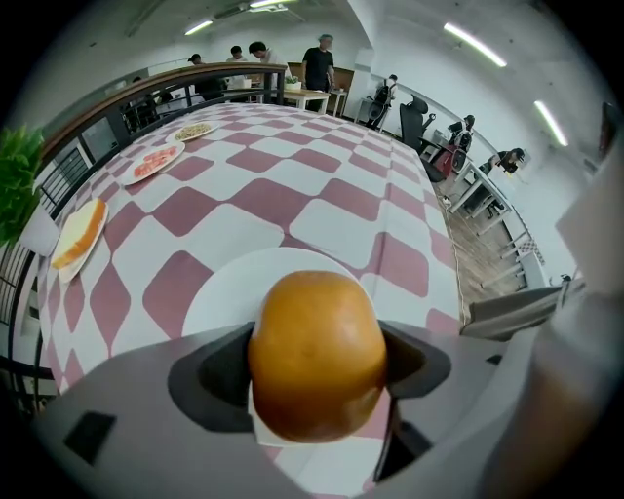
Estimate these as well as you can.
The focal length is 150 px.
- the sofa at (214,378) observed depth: Not found.
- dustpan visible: Nope.
- sensor-to-point at (196,291) distance: 107 millimetres.
- food in view: Yep.
